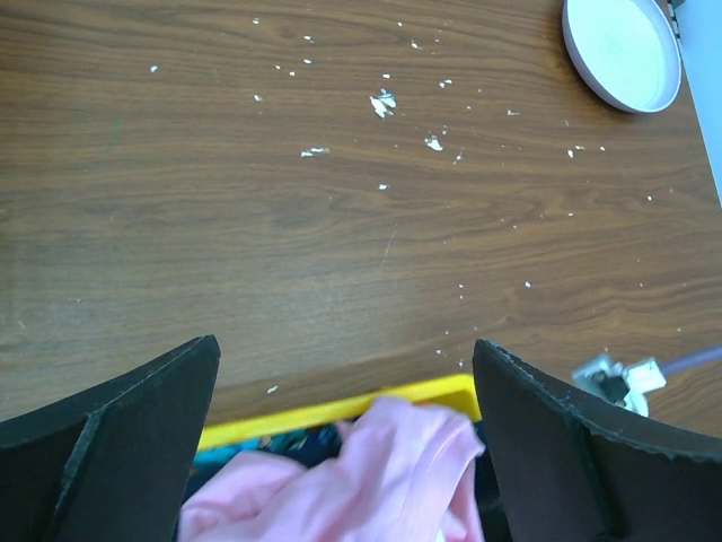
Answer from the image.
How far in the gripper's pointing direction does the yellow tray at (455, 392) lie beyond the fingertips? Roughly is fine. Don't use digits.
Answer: Eight centimetres.
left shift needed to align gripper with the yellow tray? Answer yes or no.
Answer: No.
